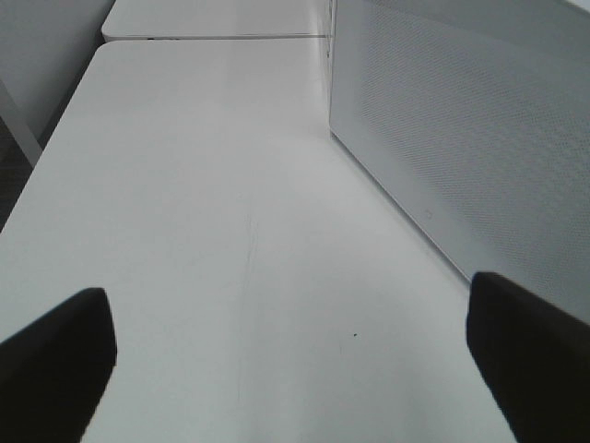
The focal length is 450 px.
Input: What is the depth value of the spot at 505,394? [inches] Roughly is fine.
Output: 4 in
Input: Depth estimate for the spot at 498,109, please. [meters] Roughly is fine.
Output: 0.30 m
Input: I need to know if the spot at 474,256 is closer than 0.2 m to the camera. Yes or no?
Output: No
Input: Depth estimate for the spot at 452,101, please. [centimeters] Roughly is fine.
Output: 33 cm
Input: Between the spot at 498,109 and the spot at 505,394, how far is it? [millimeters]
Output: 232 mm
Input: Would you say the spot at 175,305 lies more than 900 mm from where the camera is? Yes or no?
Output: No
